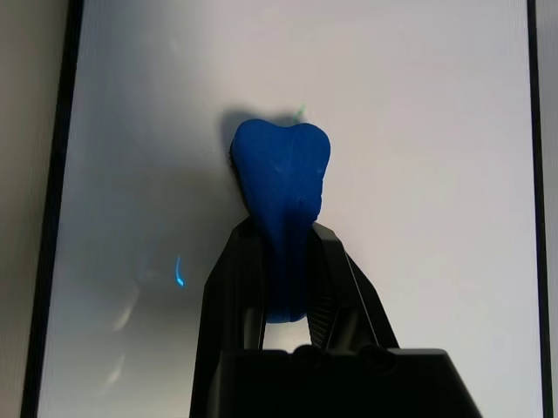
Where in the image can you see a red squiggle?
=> The camera can't see the red squiggle from here.
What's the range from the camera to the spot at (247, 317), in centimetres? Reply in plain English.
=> Seen from the camera, the spot at (247, 317) lies at a depth of 8.6cm.
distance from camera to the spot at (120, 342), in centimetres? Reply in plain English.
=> The spot at (120, 342) sits 14.7cm from the camera.
